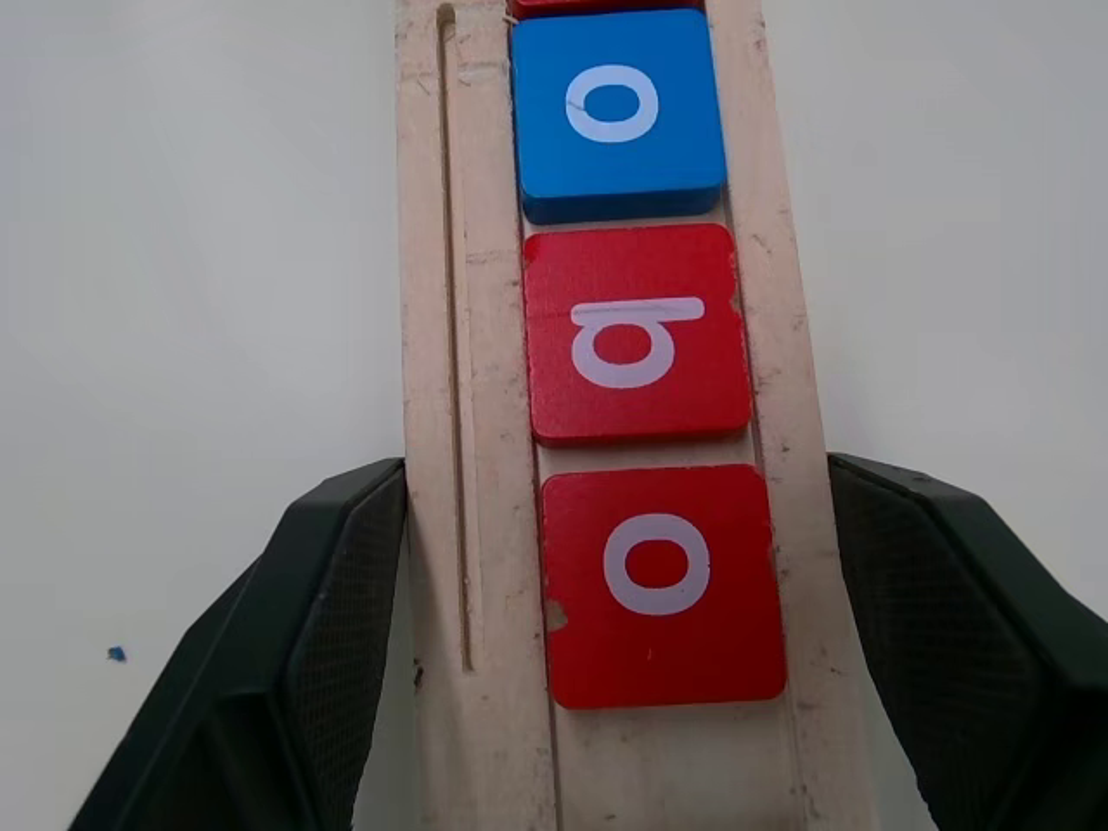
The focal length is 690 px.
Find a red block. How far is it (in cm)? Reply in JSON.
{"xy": [663, 610], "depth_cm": 8.7}
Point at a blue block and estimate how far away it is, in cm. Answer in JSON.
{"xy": [617, 104], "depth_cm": 10.2}
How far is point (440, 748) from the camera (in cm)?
8.6
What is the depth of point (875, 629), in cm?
8.1
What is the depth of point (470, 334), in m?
0.10
